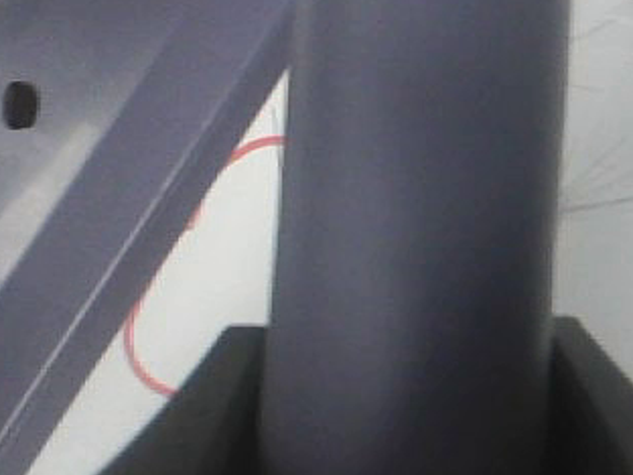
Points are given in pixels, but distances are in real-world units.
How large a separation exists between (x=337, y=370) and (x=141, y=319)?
0.653 ft

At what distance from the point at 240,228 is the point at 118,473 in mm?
204

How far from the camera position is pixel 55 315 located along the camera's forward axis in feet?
0.951

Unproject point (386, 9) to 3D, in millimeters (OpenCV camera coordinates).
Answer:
(7, -23, 99)

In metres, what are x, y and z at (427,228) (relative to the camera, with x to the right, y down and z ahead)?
(0.011, -0.001, 0.098)

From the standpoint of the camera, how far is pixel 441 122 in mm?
98

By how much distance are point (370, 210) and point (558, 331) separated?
2.9cm

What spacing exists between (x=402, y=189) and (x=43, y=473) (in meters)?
0.220

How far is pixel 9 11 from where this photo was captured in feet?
0.967

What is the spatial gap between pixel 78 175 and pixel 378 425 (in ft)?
0.691

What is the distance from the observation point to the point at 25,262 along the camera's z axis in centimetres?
29.3

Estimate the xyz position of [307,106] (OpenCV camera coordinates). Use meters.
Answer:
(-0.001, -0.013, 0.104)

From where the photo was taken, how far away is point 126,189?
0.290m

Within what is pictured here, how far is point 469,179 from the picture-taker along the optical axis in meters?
0.099

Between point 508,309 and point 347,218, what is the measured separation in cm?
1.8

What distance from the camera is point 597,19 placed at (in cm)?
29.3

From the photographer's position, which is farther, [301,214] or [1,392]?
[1,392]

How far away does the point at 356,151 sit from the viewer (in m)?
0.100

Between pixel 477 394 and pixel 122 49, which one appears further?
pixel 122 49

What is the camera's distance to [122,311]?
0.289 meters
